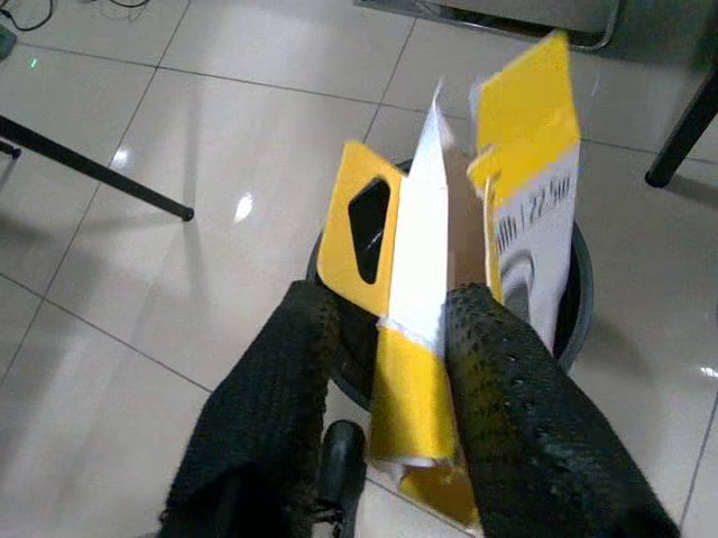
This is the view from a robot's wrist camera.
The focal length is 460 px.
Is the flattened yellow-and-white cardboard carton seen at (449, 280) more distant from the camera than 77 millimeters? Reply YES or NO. YES
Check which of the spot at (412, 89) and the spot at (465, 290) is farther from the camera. the spot at (412, 89)
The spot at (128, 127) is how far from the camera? approximately 993 millimeters
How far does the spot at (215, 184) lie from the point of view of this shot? approximately 864 millimeters
